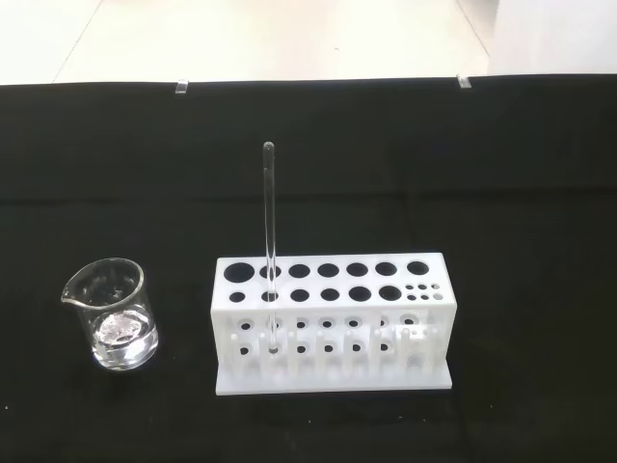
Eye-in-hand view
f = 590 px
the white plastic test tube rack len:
8.9 inches
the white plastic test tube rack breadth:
5.2 inches
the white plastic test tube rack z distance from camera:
21.8 inches
